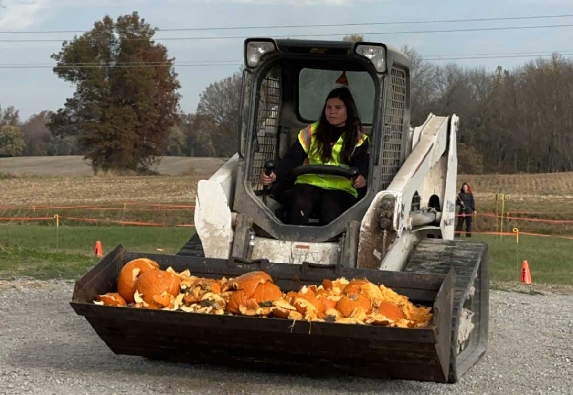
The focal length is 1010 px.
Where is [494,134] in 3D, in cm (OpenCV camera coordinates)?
(1618, -491, 7875)

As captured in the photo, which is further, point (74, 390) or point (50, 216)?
point (50, 216)

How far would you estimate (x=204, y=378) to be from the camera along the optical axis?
728cm

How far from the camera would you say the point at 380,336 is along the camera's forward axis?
620cm

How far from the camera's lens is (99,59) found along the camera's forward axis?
70.6 meters

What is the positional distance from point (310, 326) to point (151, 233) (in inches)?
793

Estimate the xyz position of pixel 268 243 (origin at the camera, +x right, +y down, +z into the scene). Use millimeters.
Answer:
(-143, 355, 7895)

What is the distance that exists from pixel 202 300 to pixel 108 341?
90 centimetres

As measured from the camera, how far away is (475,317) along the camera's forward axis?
908 centimetres

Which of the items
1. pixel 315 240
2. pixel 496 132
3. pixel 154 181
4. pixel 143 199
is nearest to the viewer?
pixel 315 240

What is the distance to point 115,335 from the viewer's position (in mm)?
7000

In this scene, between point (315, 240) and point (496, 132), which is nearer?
point (315, 240)

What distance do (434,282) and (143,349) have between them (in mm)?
2108

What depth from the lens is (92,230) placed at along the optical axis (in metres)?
27.8

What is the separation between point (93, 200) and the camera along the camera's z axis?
42906mm

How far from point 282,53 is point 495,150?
237ft

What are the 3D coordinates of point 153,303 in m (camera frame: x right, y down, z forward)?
(-0.88, 0.70, 6.70)

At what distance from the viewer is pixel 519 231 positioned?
30766 millimetres

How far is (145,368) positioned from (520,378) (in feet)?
9.43

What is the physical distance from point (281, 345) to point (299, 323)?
38 cm

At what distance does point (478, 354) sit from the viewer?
849cm

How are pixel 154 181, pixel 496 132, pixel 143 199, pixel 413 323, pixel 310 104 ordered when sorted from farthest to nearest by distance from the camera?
pixel 496 132
pixel 154 181
pixel 143 199
pixel 310 104
pixel 413 323

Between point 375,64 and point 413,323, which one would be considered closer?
point 413,323
